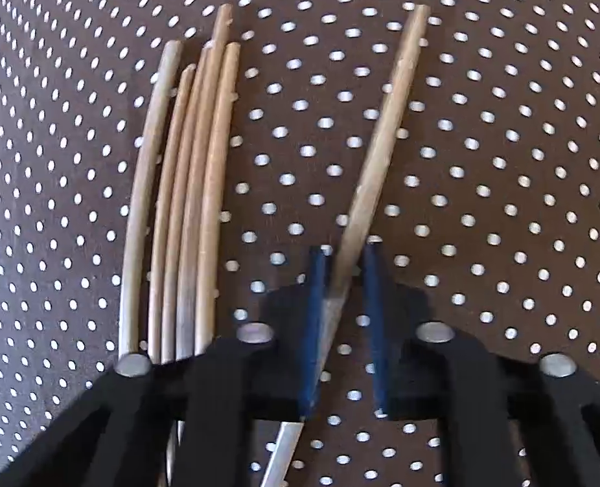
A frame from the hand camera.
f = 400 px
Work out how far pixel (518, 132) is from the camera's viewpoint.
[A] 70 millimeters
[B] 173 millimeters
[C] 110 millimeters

C

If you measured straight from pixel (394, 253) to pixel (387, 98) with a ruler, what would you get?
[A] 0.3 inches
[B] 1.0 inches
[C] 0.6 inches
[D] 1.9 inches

D

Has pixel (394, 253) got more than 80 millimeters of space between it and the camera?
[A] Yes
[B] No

A

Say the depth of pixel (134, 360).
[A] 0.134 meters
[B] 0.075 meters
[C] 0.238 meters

B

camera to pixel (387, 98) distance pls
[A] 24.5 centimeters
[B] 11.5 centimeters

B

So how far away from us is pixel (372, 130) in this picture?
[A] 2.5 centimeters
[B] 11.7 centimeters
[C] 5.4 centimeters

B

